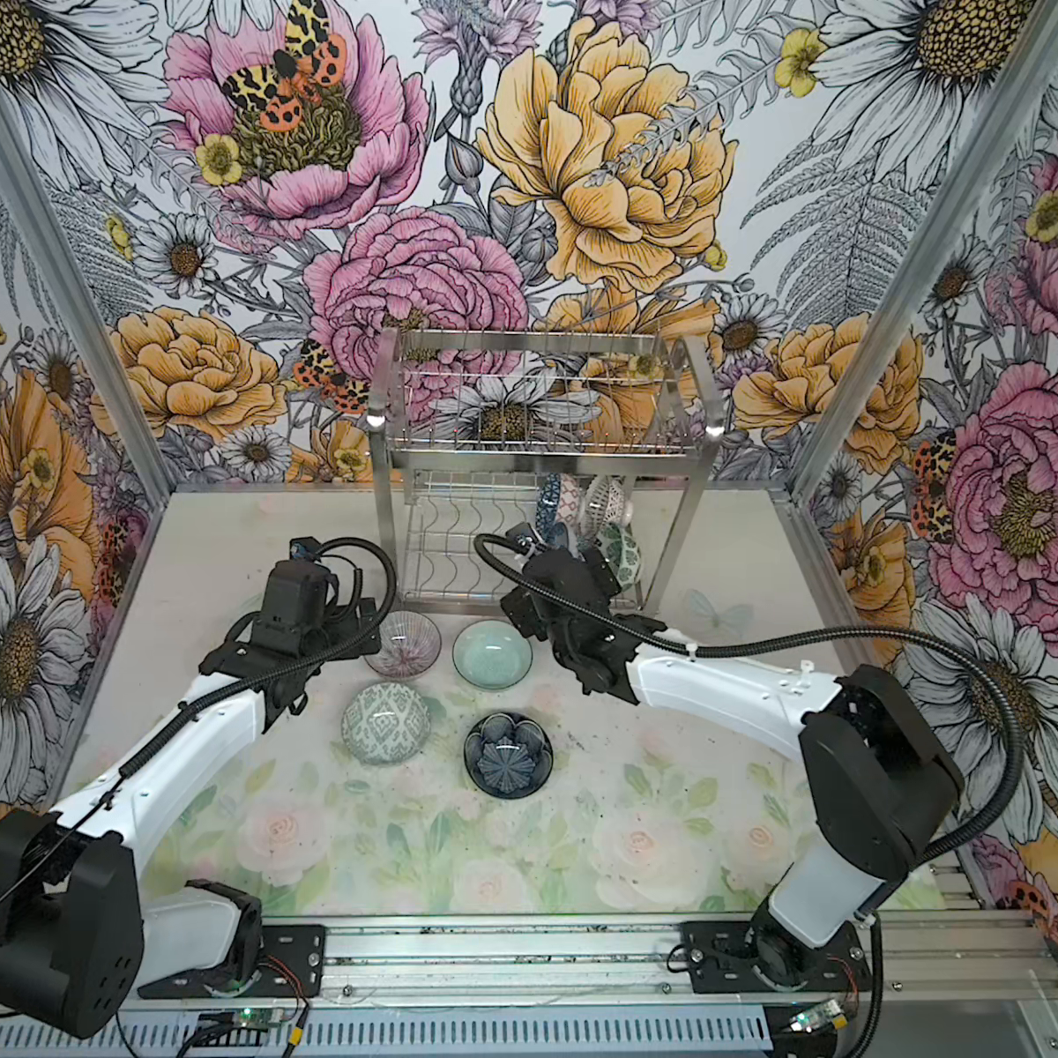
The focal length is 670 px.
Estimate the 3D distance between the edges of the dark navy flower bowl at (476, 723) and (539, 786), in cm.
11.2
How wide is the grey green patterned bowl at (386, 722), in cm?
12.0
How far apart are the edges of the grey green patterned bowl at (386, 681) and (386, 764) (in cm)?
11.0
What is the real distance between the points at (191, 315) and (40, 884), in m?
0.80
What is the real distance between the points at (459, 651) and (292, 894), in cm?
36.9
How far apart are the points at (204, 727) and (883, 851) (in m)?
0.51
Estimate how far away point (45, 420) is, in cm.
91.4
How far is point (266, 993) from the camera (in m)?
0.73
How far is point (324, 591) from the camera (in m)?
0.68
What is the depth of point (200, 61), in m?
0.76
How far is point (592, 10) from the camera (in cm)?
74.0
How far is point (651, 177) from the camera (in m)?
0.87
